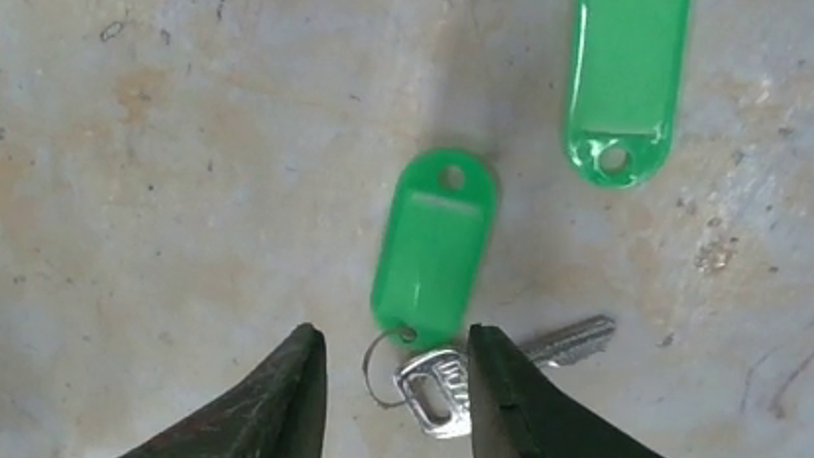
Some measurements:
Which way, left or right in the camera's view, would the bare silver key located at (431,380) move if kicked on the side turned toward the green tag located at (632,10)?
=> left
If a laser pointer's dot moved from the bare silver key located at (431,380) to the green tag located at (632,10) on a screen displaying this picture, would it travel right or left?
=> right
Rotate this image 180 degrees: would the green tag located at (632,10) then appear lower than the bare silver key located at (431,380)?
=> yes
